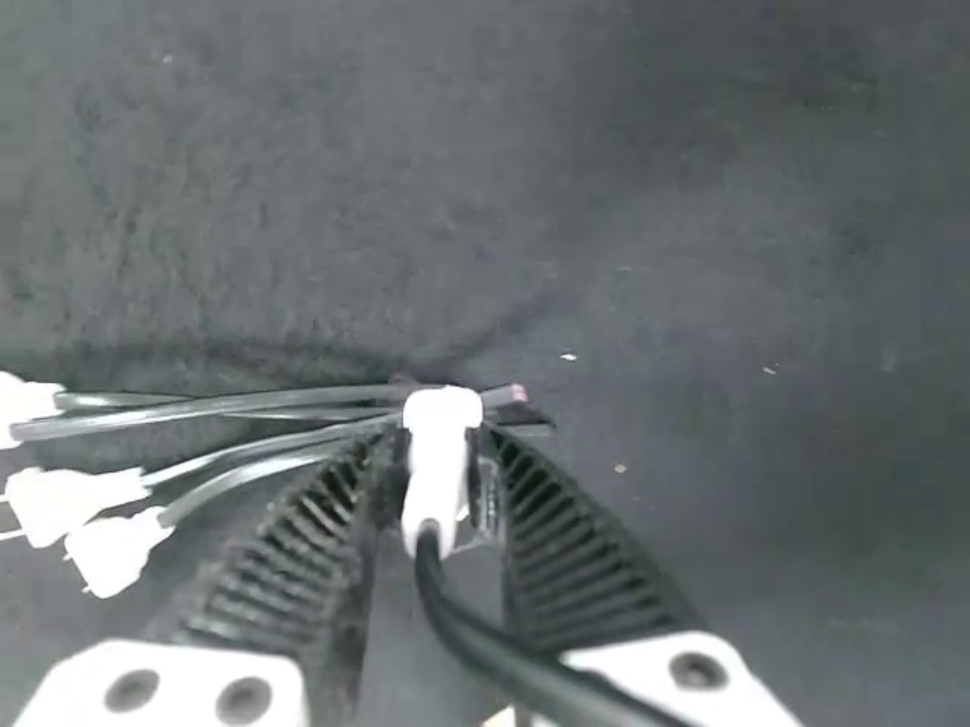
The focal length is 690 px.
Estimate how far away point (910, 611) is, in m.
0.21
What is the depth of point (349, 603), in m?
0.09
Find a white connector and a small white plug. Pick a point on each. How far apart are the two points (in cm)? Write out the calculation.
White connector: pixel (25, 400), depth ~ 20.3 cm
Small white plug: pixel (109, 549), depth ~ 21.3 cm
Offset across the image ~ 5.0 cm
Depth offset = 21.3 - 20.3 = 1.0 cm
Total distance = sqrt(offset across the image**2 + depth offset**2) = sqrt(5.0**2 + 1.0**2) = 5.1 cm
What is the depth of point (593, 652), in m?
0.08
